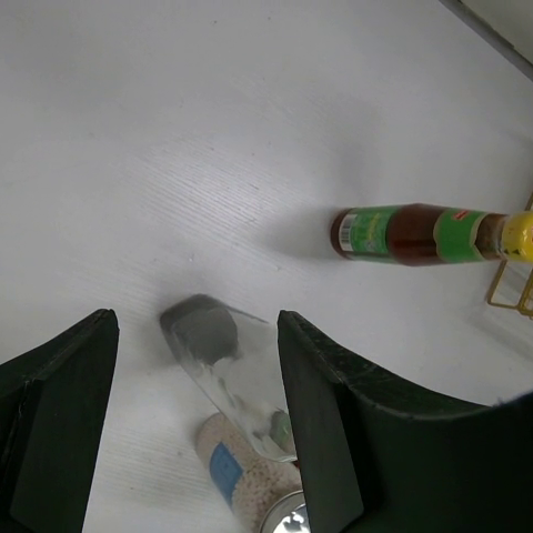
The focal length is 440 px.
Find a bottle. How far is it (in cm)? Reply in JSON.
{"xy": [416, 233], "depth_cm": 33.3}
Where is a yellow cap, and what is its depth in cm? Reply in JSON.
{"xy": [528, 232], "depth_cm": 26.4}
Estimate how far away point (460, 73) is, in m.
0.47
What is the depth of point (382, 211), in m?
0.38
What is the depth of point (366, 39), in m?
0.43
